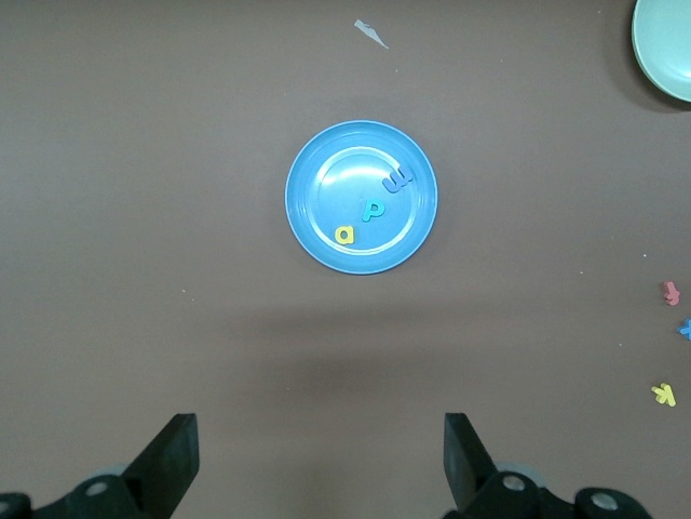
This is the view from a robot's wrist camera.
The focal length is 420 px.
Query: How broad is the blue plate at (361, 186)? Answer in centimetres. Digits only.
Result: 19.7
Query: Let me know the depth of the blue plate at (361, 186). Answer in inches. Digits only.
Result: 22.0
